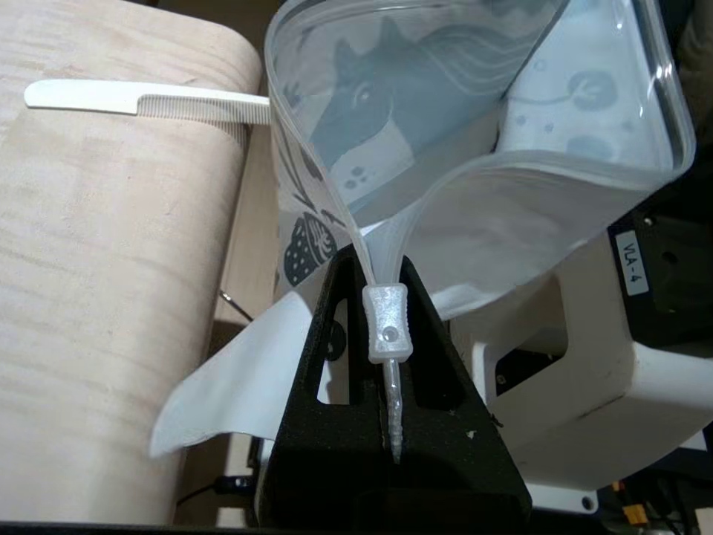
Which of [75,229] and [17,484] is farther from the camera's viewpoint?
[75,229]

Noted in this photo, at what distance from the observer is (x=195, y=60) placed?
1.120 ft

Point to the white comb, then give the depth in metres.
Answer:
[148, 104], 0.307 metres

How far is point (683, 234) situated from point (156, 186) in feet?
1.006

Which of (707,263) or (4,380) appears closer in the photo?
(4,380)

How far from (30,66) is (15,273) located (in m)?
0.152

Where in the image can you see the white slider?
[391, 322]

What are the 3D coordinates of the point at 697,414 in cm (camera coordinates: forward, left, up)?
(27.4, -18.7, -8.1)

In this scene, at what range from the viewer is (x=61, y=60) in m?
0.307

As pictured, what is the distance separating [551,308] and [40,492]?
0.355 meters

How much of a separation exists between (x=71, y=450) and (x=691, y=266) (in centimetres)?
32.6

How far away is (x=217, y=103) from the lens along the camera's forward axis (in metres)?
0.322

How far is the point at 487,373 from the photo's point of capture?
18.11 inches

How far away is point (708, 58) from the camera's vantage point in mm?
1389

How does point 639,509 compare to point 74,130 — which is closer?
point 74,130

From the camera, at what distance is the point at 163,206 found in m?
0.277

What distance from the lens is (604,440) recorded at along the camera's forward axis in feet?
1.055

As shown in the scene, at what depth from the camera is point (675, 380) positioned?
25.8 cm

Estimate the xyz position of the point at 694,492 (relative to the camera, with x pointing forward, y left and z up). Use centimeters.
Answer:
(47.0, -32.0, -21.3)
